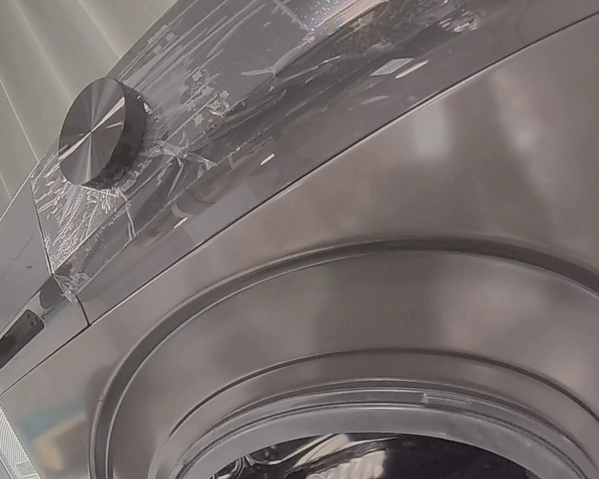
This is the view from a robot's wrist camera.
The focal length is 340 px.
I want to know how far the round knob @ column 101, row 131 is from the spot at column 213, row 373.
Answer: I get 5.6 in.
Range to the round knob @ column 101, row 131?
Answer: Roughly 5.9 in from the viewpoint.
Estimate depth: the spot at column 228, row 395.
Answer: Looks like 6.8 in.
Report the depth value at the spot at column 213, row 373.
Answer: Somewhere near 6.8 in.
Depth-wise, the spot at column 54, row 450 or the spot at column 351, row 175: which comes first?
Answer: The spot at column 351, row 175 is nearer.
